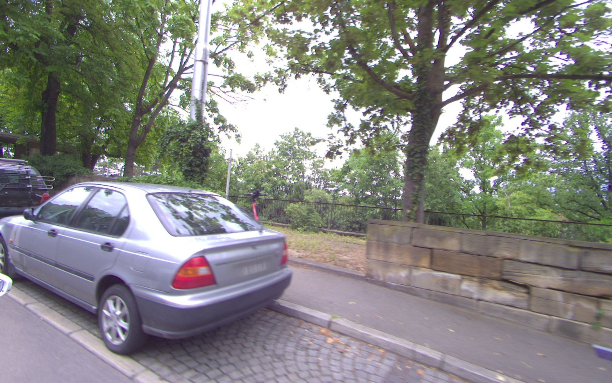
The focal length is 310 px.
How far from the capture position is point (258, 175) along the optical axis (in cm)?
3586

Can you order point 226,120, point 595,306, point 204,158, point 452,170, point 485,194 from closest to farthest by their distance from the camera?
point 595,306 → point 204,158 → point 226,120 → point 452,170 → point 485,194

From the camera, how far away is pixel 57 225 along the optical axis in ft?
11.1

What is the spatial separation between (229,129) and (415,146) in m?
7.91

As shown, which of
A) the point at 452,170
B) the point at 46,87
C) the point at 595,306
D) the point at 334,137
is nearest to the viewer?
the point at 595,306

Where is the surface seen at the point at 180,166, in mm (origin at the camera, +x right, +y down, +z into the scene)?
(-3302, -850, 8215)

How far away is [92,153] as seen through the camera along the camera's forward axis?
1905 centimetres

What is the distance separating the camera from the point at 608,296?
3529 millimetres

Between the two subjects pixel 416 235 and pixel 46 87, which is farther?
pixel 46 87

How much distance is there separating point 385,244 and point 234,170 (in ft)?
113

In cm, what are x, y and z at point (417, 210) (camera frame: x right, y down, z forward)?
(192, 18, 547)

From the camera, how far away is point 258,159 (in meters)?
35.5

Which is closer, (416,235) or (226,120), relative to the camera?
(416,235)

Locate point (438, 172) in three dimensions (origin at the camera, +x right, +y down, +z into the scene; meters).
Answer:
(9.75, -1.99, 23.42)

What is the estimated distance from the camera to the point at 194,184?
7.74 meters

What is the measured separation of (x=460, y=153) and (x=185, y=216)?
8.00 metres

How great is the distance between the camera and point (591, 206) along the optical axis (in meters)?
21.1

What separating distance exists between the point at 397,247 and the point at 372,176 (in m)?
22.6

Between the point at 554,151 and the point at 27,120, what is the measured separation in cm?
2658

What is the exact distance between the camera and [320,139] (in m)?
9.26

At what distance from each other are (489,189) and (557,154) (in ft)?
78.0

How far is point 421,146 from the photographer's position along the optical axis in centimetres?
552

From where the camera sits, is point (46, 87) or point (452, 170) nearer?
point (46, 87)
